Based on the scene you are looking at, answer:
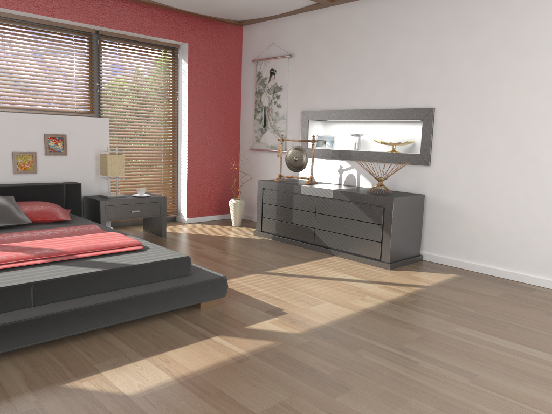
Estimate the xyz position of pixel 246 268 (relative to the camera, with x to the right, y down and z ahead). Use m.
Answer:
(-0.24, 0.50, 3.90)

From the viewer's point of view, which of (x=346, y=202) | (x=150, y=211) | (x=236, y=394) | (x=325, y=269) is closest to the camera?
(x=236, y=394)

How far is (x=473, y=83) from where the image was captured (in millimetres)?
3951

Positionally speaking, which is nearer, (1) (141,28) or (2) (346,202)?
(2) (346,202)

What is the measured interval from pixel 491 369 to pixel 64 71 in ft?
14.9

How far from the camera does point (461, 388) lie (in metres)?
2.09

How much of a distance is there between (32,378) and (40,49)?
3.62 meters

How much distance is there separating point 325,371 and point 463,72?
9.63ft

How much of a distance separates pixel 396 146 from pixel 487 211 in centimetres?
120

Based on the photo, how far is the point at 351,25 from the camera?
4797 millimetres

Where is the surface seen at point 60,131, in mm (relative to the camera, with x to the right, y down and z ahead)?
(-2054, -717, 4559)

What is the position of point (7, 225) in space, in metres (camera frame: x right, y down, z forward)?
(-2.00, 0.13, 3.57)

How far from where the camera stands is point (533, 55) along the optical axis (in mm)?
3606

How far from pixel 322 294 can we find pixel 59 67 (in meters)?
3.48

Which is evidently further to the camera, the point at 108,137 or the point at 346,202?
the point at 108,137

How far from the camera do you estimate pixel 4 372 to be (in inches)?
82.3

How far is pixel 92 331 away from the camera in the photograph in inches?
100

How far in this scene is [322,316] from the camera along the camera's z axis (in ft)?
9.50

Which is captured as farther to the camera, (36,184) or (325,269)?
(36,184)

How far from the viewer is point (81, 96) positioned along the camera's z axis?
4976mm

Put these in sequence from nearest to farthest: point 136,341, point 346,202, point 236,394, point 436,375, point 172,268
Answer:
1. point 236,394
2. point 436,375
3. point 136,341
4. point 172,268
5. point 346,202

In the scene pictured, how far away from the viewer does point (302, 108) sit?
536cm

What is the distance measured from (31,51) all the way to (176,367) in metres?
3.74
